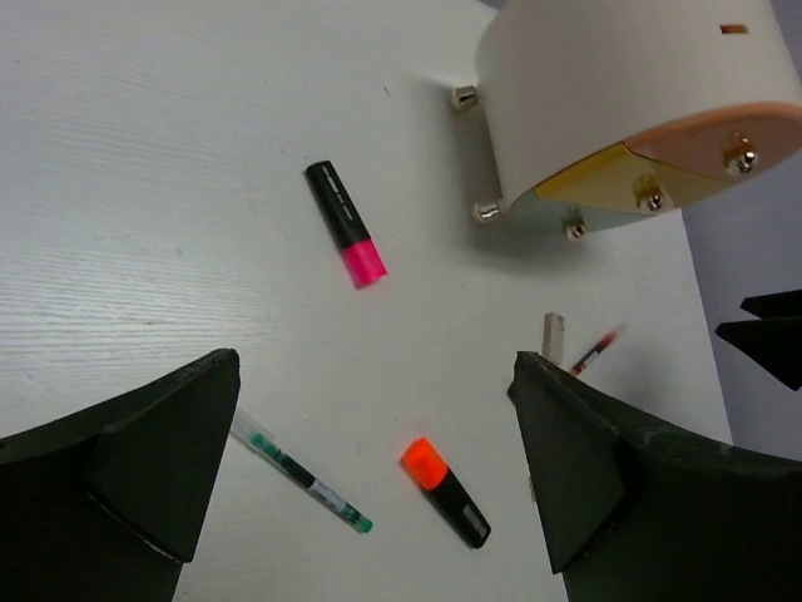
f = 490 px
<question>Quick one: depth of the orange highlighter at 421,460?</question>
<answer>~0.384 meters.</answer>
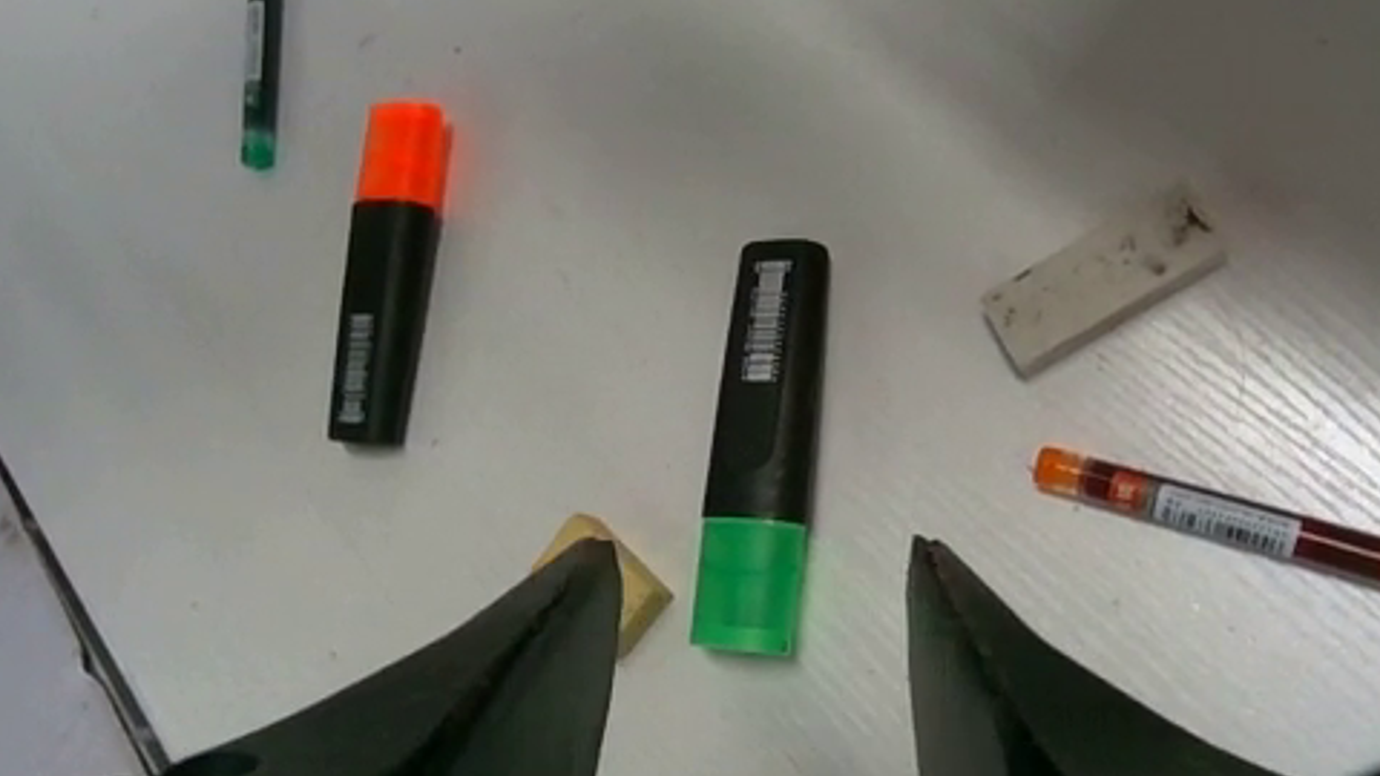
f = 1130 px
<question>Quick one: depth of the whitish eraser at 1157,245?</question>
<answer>~0.255 meters.</answer>
